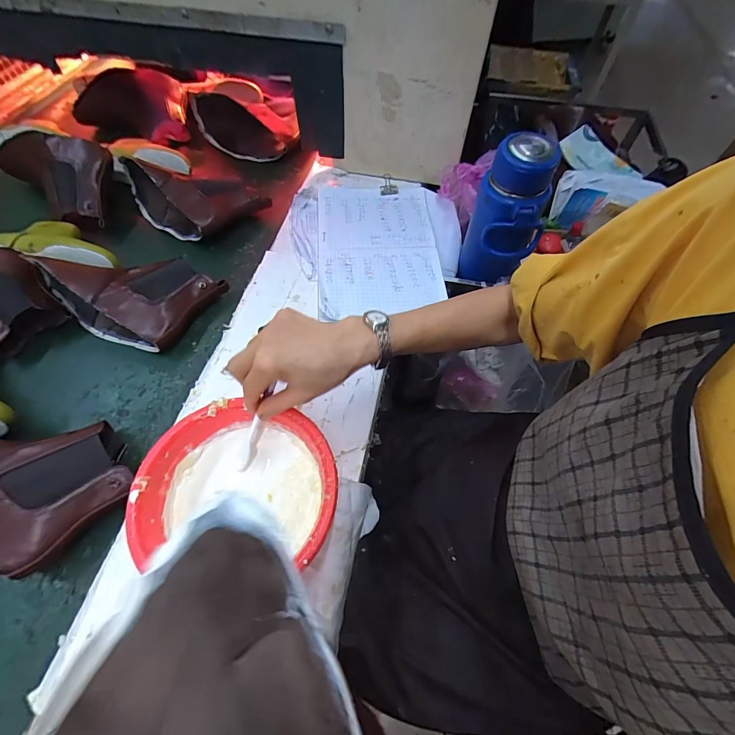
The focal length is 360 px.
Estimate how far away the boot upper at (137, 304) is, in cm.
55.0
